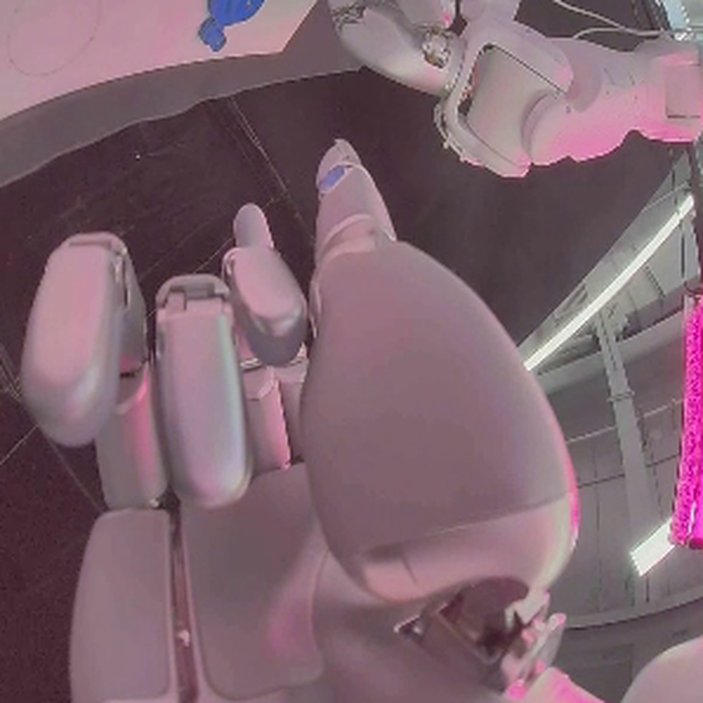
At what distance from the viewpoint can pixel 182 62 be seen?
0.22 meters

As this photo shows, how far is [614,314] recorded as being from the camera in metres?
2.19

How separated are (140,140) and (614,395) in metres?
2.98

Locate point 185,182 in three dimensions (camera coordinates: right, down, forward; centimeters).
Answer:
(-45.9, -35.2, 73.8)

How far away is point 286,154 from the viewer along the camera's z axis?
3.030ft

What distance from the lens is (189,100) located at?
0.936 feet

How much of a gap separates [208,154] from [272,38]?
0.60m

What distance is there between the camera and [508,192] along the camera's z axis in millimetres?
967

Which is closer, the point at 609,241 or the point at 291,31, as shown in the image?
the point at 291,31

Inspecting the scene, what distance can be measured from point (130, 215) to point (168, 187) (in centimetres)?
12.3

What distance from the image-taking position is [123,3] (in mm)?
118

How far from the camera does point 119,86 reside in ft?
0.59

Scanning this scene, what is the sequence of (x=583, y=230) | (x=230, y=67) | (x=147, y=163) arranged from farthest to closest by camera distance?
(x=583, y=230) → (x=147, y=163) → (x=230, y=67)

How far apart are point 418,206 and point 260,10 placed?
0.86 meters

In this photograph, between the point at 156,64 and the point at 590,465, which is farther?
the point at 590,465

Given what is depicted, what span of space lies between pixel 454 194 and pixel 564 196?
17.45 inches

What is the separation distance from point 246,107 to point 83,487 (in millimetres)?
943

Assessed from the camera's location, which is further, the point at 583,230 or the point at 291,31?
the point at 583,230

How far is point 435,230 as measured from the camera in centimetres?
105.8

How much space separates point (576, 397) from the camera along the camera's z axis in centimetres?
240.5

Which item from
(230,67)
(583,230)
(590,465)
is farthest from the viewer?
(590,465)

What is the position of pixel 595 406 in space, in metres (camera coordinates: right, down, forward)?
(2.060, 0.473, 2.267)

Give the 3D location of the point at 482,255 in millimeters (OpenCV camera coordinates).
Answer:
(486, -268, 1089)
